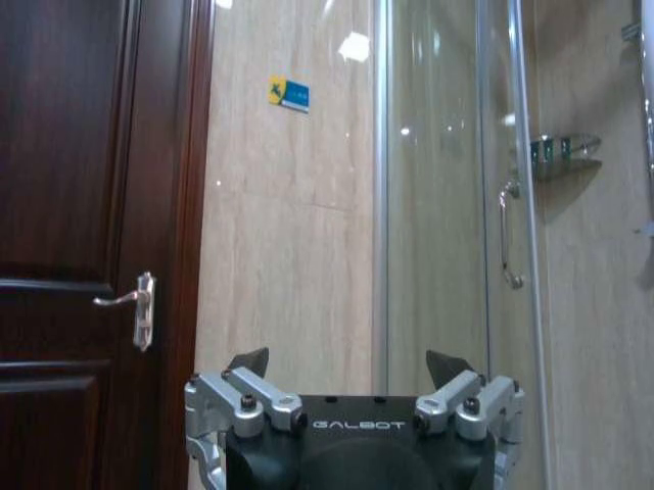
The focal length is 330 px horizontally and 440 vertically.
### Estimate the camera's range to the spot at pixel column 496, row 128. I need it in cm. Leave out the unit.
71.8

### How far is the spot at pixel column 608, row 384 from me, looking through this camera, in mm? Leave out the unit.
1190

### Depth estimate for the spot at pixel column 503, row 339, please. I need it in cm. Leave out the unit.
66.4

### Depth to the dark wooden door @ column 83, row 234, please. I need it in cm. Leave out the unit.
82.3

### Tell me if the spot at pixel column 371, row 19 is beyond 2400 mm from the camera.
nope

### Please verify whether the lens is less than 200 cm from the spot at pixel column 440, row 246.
yep

